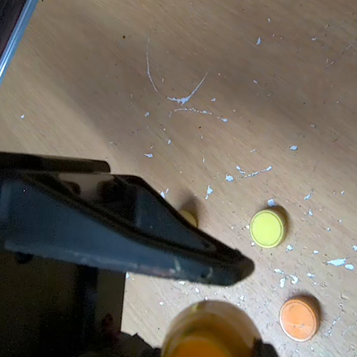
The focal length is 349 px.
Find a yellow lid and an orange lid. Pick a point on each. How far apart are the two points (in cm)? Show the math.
Yellow lid: at (268, 228), depth ≈ 31.8 cm
Orange lid: at (299, 319), depth ≈ 29.9 cm
Gap across the image ≈ 7.3 cm
Depth gap = 31.8 - 29.9 = 1.9 cm
Distance = √(gap across the image² + depth gap²) = √(7.3² + 1.9²) = 7.5 cm
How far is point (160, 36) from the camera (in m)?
0.408
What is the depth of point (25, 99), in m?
0.527
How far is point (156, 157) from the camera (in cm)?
39.8
